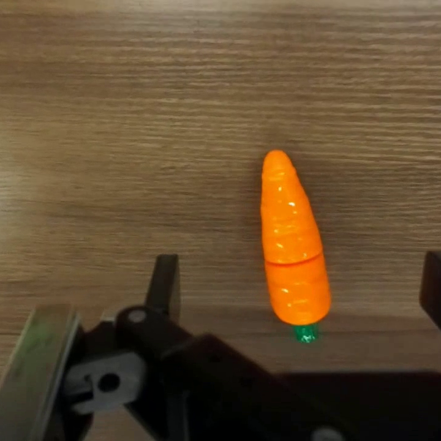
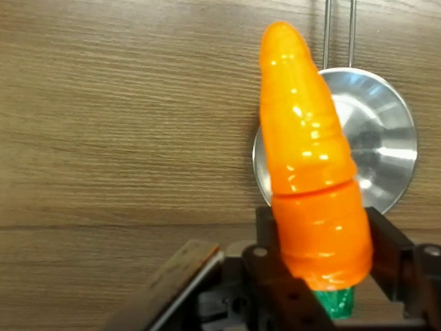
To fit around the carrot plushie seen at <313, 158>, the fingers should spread 1.2 inches.
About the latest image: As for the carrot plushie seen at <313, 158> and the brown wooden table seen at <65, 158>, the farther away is the brown wooden table.
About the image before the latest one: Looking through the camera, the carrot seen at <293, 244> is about 9.5 inches away.
